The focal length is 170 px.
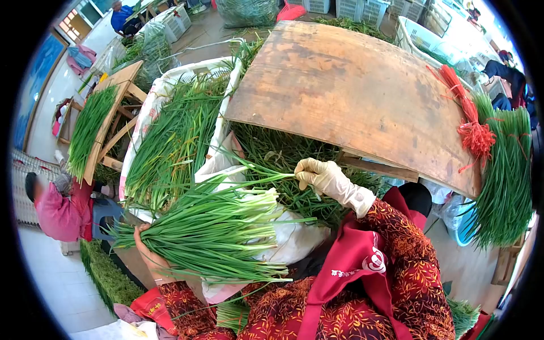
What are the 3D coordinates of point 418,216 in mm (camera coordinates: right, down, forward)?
(369, 125, 331)

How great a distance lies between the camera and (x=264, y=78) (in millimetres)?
401

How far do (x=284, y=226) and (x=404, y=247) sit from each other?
29.3cm

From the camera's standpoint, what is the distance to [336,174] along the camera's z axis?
1.059ft

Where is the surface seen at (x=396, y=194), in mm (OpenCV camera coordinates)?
(332, 72, 403)

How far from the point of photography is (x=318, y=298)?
0.624ft

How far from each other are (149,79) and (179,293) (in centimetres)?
142.3

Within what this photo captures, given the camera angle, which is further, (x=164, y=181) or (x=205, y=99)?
(x=205, y=99)

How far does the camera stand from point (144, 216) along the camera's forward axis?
0.484 metres

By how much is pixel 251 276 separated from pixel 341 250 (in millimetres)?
180

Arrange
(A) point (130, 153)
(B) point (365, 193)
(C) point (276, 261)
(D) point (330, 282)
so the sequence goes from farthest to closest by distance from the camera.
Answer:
(A) point (130, 153)
(C) point (276, 261)
(B) point (365, 193)
(D) point (330, 282)

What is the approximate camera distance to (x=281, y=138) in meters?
0.621

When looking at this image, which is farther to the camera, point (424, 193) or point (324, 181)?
point (424, 193)

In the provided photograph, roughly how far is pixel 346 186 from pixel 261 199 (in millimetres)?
167

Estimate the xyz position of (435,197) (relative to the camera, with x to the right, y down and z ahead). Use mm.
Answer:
(795, 146, 598)

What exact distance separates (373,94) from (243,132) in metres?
0.469

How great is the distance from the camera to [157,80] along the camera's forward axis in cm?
62.0

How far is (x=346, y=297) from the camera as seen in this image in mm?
242

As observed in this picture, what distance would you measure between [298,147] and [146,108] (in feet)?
2.322

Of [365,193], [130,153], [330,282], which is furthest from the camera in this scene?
[130,153]

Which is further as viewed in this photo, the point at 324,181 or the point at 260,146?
the point at 260,146

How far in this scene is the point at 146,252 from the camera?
0.285m

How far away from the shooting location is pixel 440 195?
1.909 ft
